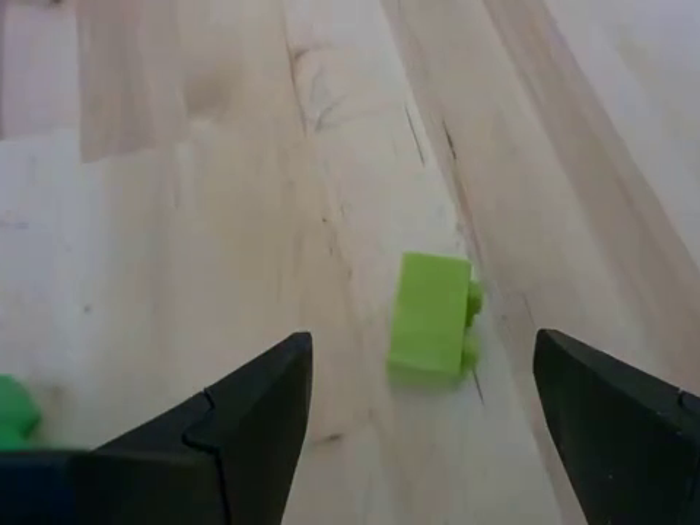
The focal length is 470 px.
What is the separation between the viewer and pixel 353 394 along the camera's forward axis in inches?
5.85

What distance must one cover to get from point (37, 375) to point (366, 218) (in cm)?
12.2

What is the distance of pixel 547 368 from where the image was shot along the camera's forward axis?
0.095 metres

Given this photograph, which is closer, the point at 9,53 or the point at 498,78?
the point at 498,78

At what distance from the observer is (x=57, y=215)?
0.184 metres

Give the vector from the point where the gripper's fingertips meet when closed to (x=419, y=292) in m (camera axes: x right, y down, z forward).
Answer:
(0.001, -0.012, 0.018)

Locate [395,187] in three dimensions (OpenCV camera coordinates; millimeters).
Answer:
(17, -28, 175)

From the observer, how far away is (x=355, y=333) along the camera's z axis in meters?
0.156

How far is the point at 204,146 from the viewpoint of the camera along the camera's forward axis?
189 mm

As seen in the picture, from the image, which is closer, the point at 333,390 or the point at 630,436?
the point at 630,436

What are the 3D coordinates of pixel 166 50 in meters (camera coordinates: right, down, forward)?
(-0.079, -0.092, 0.211)

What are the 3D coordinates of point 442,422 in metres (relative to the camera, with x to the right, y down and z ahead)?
(0.029, 0.049, 0.143)

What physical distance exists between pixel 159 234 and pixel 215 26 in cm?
10.1

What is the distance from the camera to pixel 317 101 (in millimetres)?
193

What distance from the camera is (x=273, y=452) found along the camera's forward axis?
0.266ft

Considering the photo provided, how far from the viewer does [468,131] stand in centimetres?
18.1

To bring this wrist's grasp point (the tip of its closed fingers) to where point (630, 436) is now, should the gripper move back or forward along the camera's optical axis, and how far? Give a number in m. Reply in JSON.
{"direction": "back", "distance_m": 0.041}

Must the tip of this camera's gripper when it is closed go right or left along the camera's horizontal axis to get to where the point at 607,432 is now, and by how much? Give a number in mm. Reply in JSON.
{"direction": "right", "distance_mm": 24}

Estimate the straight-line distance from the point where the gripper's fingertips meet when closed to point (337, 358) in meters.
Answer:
0.051

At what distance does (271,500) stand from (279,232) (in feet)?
0.347

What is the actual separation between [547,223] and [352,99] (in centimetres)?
9.1

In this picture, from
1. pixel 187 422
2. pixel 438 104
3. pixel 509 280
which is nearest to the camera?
pixel 187 422

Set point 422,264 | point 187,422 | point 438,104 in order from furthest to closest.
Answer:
1. point 438,104
2. point 422,264
3. point 187,422

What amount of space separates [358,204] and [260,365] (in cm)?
9.7

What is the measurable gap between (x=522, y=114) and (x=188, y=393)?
0.158 m

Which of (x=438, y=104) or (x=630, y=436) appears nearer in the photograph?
(x=630, y=436)

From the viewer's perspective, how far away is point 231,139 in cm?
19.0
